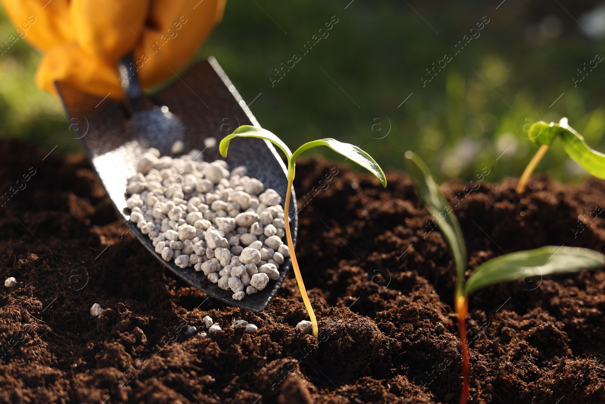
The span of the green leaf at pixel (439, 210) along its longest direction is 3.7 cm.
Of the green leaf at pixel (439, 210) and the pile of fertilizer granules, the one in front from the camera's view is the green leaf.
To fit around the young sprout at pixel (291, 161), the fingers should spread 5.2 cm.
The depth of the young sprout at pixel (291, 161) is 17.3 cm.
